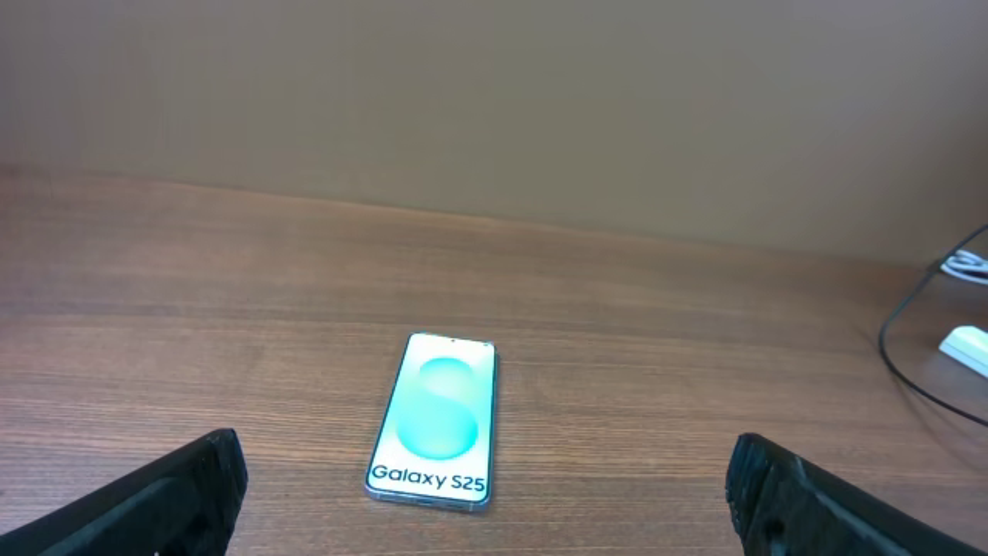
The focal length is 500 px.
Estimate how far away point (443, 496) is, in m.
0.272
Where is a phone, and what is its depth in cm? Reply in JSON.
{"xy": [429, 461], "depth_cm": 28.9}
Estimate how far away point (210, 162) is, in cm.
56.7
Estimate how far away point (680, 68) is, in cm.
56.4
